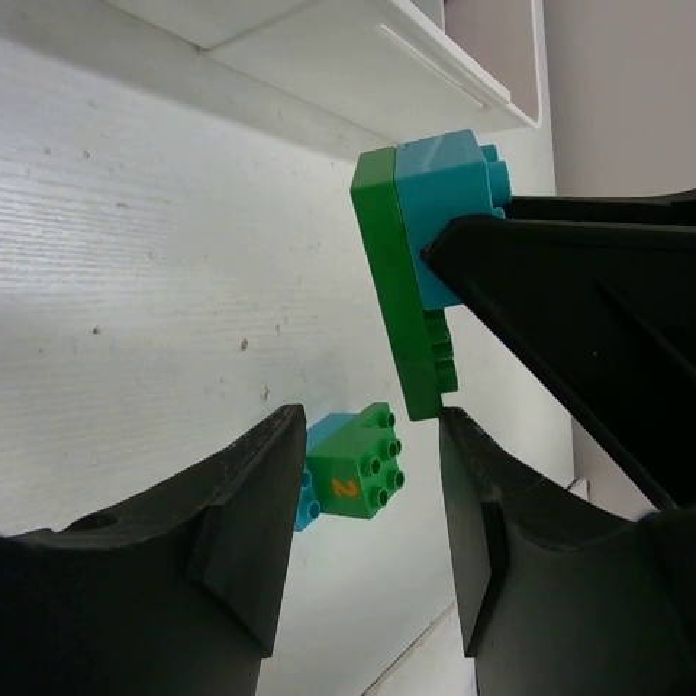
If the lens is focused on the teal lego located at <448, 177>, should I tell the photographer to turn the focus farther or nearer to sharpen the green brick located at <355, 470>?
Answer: farther
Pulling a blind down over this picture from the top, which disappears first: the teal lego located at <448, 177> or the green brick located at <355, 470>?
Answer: the teal lego
